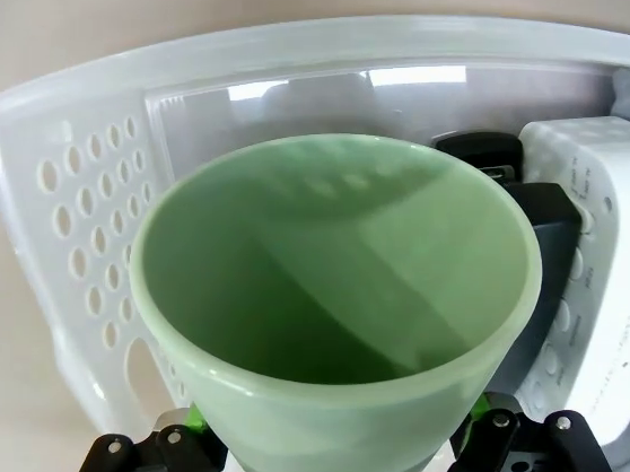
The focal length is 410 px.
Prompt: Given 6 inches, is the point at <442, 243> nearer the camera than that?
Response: Yes.

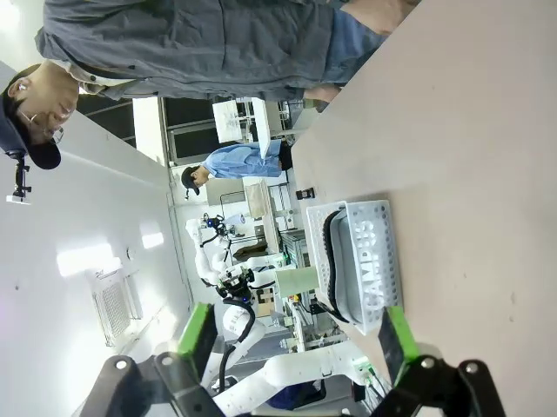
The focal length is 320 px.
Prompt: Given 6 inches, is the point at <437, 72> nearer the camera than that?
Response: No.

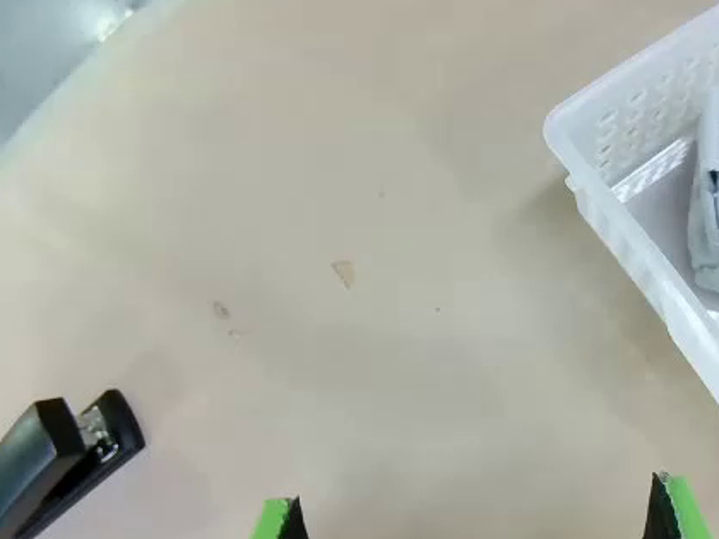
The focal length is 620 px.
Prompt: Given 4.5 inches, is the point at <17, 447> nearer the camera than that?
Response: No.

